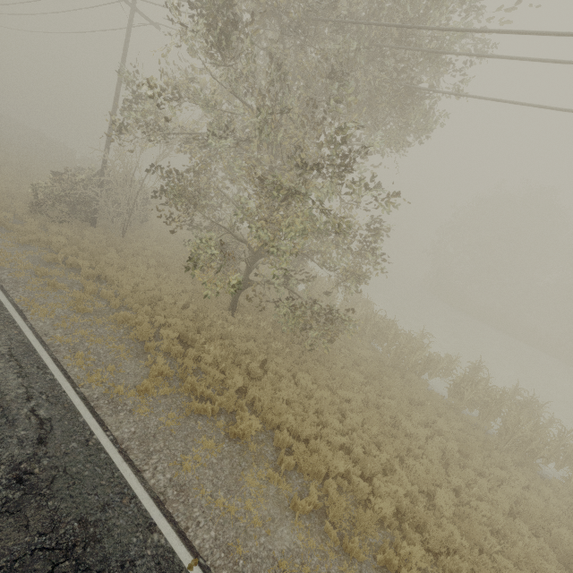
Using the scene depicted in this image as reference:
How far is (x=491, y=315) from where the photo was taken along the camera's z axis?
32.6 meters

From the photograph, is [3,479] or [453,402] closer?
[3,479]

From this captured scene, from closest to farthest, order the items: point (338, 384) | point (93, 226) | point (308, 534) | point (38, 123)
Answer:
point (308, 534), point (338, 384), point (93, 226), point (38, 123)

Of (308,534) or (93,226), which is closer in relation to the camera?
(308,534)

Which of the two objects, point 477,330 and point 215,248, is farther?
point 477,330

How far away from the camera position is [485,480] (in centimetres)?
919

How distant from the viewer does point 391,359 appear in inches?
574

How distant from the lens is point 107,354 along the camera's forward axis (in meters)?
8.95

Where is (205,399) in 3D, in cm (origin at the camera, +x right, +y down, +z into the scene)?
(-244, 341, 862)

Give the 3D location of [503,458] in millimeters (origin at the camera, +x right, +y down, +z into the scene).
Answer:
(7850, 6232, 10359)

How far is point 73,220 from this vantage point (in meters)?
18.0

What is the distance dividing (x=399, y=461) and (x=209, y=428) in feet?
20.4

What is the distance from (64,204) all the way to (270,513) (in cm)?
1886

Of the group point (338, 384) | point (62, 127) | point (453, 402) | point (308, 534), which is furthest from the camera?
point (62, 127)

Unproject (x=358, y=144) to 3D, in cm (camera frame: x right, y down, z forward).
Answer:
(289, -568, 1147)

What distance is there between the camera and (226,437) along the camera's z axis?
7719mm

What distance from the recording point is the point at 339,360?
13.2 metres

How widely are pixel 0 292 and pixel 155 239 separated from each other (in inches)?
428

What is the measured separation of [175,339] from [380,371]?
961 cm

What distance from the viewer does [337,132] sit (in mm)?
6363
